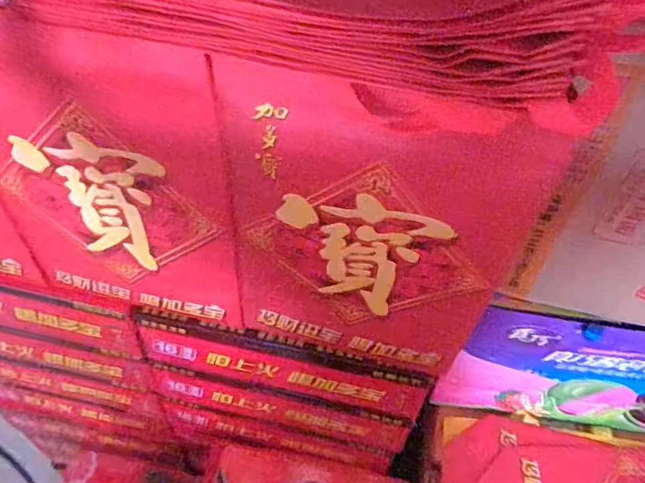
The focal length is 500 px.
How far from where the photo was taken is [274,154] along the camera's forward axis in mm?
430

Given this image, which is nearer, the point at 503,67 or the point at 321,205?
the point at 503,67

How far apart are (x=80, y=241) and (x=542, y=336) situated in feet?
1.969

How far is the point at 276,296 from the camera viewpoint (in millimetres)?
610

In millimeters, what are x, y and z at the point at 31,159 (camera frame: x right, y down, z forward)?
(-289, -83, 515)

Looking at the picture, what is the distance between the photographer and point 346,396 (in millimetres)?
714

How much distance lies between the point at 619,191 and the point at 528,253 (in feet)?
0.438

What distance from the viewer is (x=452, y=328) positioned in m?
0.567

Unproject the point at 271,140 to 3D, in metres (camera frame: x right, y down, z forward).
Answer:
(-0.042, -0.085, 0.418)

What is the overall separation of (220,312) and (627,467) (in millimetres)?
676

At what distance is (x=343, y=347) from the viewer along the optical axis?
0.645 meters

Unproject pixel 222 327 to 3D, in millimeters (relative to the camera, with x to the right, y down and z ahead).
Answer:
(-132, 113, 685)

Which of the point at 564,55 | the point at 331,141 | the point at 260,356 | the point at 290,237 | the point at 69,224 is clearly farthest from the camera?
the point at 260,356

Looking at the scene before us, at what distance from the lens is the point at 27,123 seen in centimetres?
48.5

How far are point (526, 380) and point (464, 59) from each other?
62.4cm

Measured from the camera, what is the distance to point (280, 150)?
42.6 cm

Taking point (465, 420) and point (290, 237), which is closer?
point (290, 237)

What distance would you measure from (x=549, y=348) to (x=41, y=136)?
0.670m

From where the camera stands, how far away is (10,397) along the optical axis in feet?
3.472

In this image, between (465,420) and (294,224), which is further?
(465,420)

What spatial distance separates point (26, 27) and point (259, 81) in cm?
18.7

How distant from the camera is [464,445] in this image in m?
0.836

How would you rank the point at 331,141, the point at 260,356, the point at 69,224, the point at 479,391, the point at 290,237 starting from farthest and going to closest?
the point at 479,391
the point at 260,356
the point at 69,224
the point at 290,237
the point at 331,141
